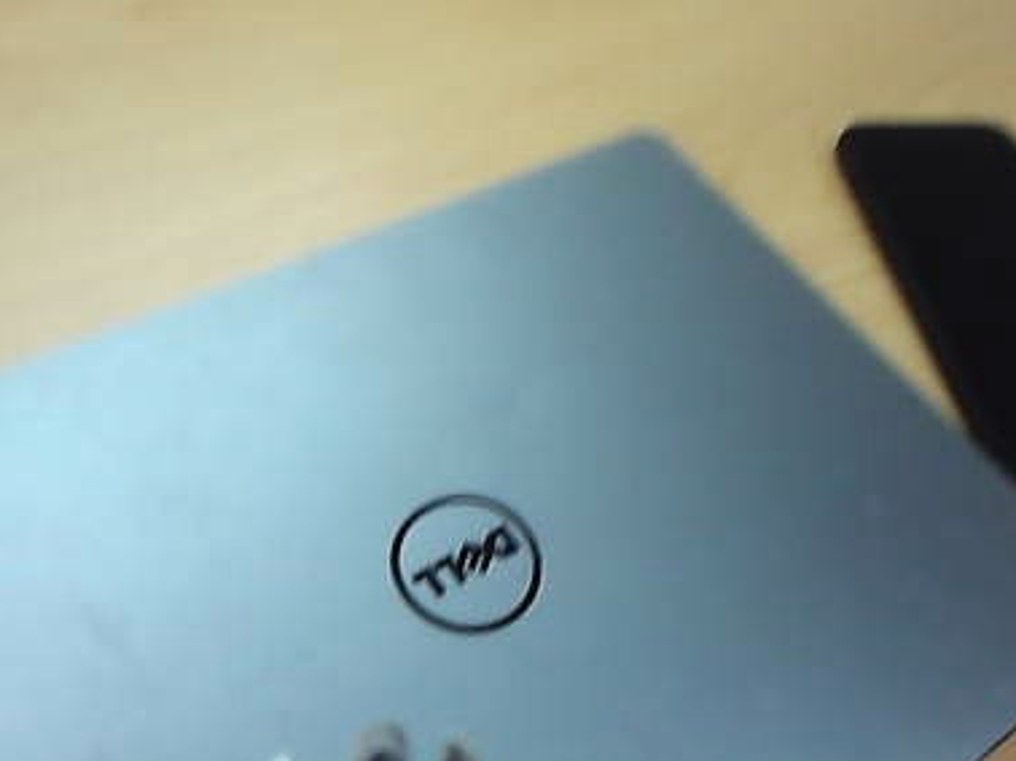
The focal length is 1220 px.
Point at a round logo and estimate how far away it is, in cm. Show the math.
Position in the image: (466, 557)
Opposite edges: (391, 563), (541, 563)
Span in the image = 541 − 391 = 150 px
Real span ≈ 4.0 cm
Depth = focal length × real span ÷ span in the image = 1220 × 4.0 ÷ 150 = 32.5 cm
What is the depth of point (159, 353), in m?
0.345
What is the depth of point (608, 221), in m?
0.415
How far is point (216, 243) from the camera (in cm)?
40.4
